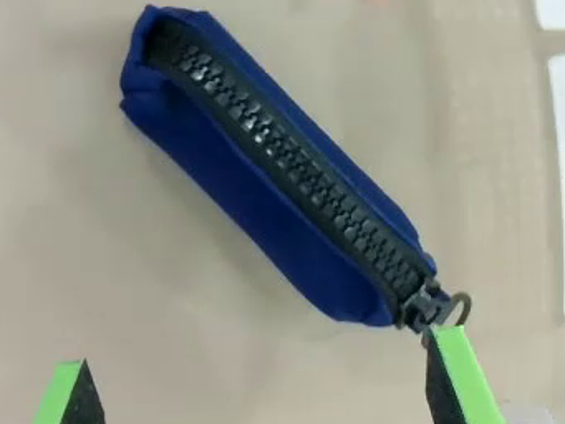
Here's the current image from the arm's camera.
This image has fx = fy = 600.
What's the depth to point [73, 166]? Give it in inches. approx. 13.7 inches
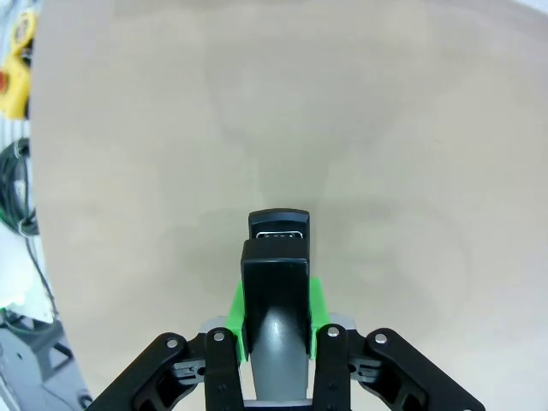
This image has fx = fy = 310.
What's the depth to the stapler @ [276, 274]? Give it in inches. approx. 4.7 inches
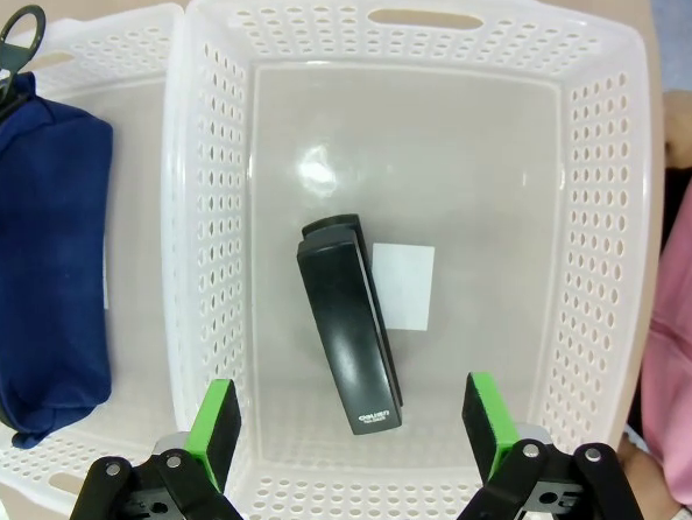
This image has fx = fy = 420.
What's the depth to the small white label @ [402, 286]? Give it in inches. approx. 9.6 inches
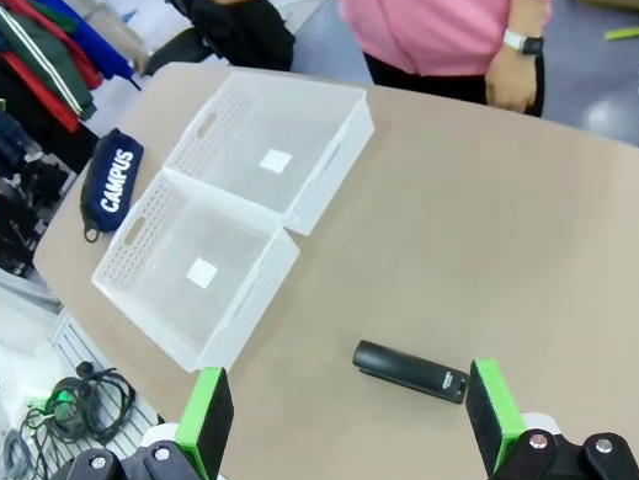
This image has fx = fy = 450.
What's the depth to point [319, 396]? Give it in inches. approx. 19.4 inches
